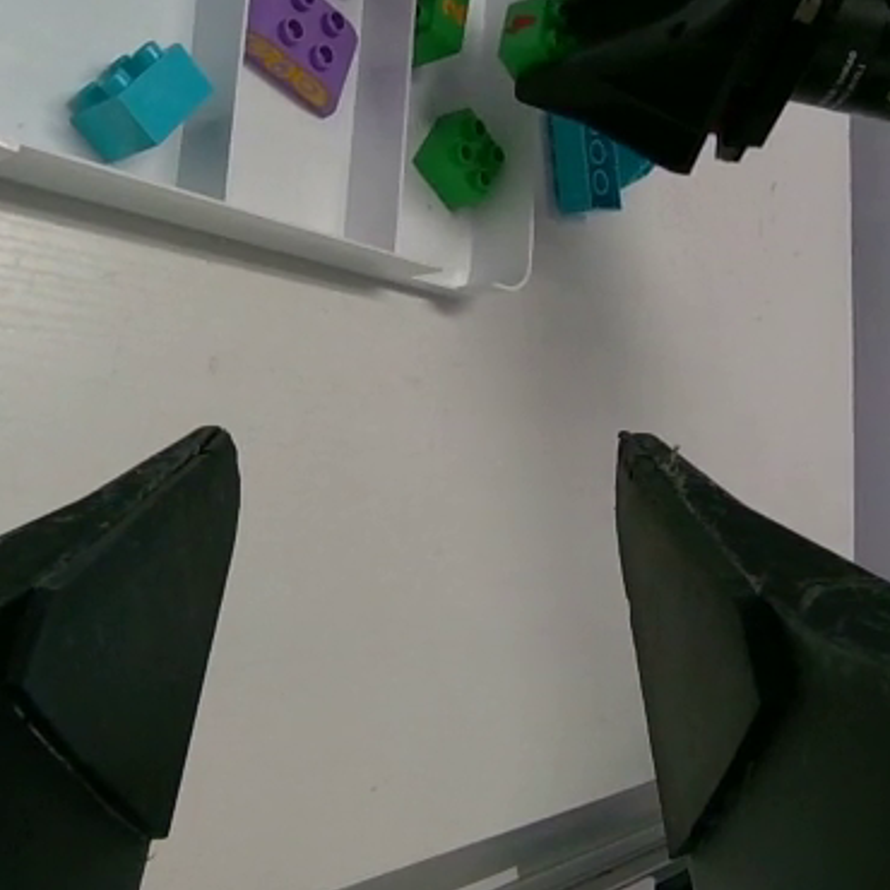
[request] With 12 o'clock as straight ahead, which is closer to the direction of the purple brick located at 301,42 for a viewer at the camera looking where it looks: 9 o'clock or 3 o'clock?
[reply] 9 o'clock
[request] If the small teal brick located at 152,90 were turned to face the purple brick located at 301,42, would it be facing to the left or right in the photo?
[reply] right
[request] If a tracker's offset is estimated x minus true x (rightward positive), and it put the estimate on the green lego located at 458,157 when the truth was the small teal brick located at 152,90, is the offset negative or positive?
[reply] positive
